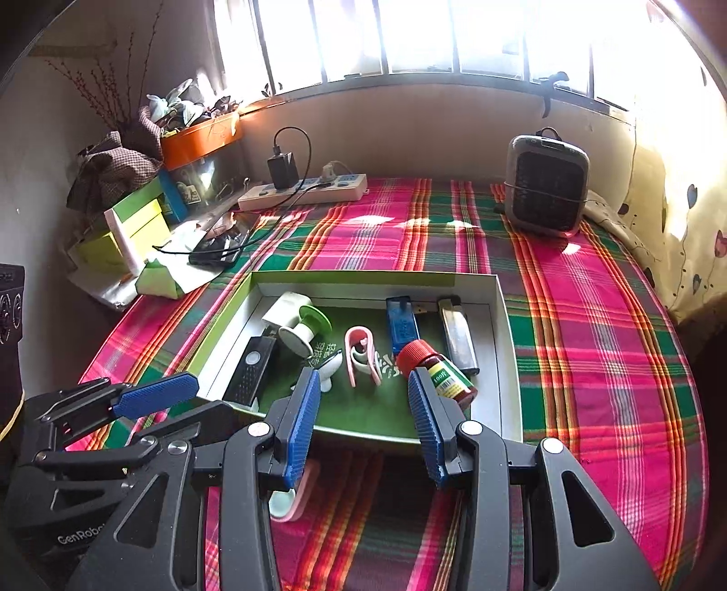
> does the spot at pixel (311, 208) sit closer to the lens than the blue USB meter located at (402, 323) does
No.
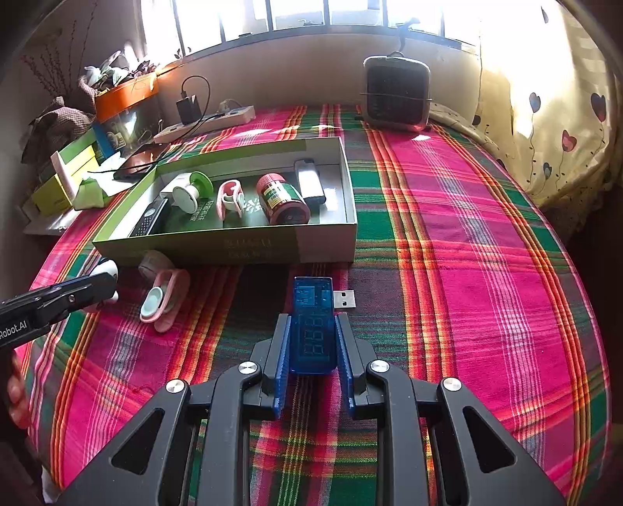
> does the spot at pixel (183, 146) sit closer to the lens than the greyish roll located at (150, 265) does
No.
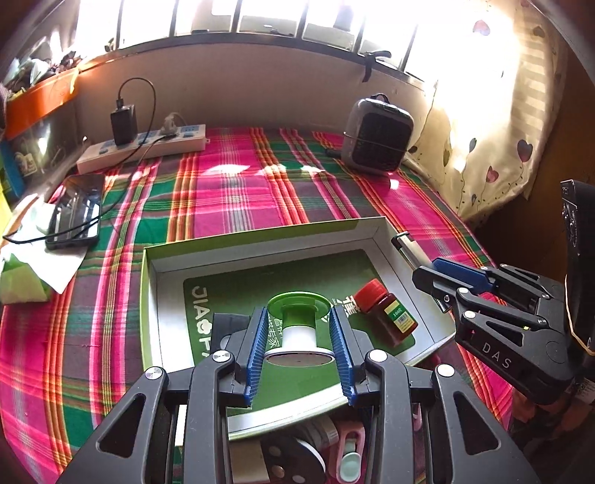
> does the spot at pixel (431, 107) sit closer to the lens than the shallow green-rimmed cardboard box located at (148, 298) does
No.
